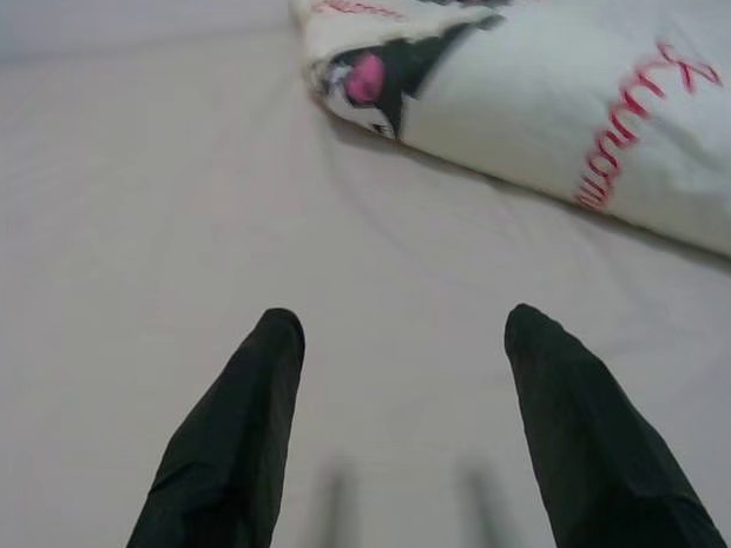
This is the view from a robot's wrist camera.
[request] Let me know the depth of the duvet at (552, 94).
a) 12 in
b) 20 in
[reply] a) 12 in
[request] Point (690, 495): more than 4 in from the lens or not?
a) Yes
b) No
[reply] b) No
[request] Can you tell if point (639, 179) is more than 5 in away from the camera?
a) Yes
b) No
[reply] a) Yes
[request] need distance point (170, 456) to the duvet at (552, 94)
a) 6 in
b) 13 in
[reply] b) 13 in
[request] Estimate the camera's range to point (133, 398).
a) 79 in
b) 10 in
c) 20 in
d) 40 in
[reply] b) 10 in
[request] Need depth of point (685, 334) from the camera.
a) 7 in
b) 3 in
c) 5 in
d) 10 in
[reply] d) 10 in
